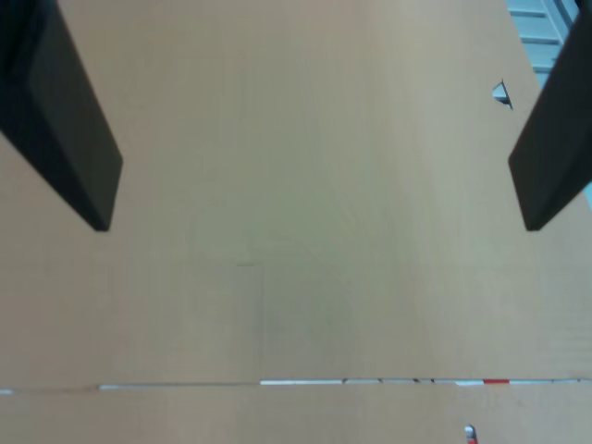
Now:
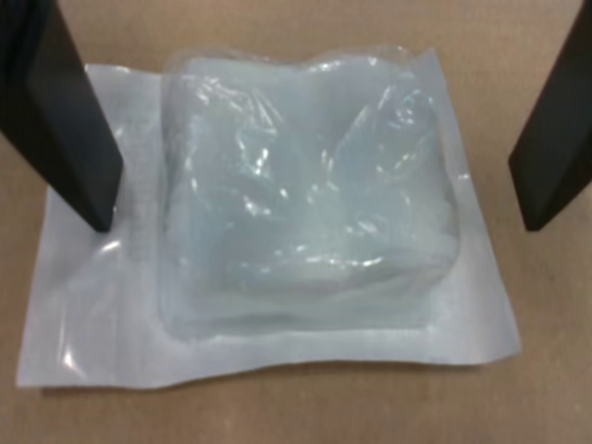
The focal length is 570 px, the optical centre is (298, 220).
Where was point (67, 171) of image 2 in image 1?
on the gripper
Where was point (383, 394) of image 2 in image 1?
out of view
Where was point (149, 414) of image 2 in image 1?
out of view
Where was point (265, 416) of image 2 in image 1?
out of view
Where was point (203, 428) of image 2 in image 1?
out of view
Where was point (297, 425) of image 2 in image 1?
out of view
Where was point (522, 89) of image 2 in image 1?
out of view
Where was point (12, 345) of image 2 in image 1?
out of view
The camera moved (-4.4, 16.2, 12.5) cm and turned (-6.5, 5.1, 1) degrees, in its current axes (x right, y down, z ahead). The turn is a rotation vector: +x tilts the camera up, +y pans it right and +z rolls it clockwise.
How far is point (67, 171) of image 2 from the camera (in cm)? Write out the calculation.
Match in image 1: it moves with the camera, so can't triangulate
Depth: about 9.5 cm
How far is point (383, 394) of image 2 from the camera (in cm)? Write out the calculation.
Match in image 1: out of view, so can't triangulate
Depth: about 10.7 cm
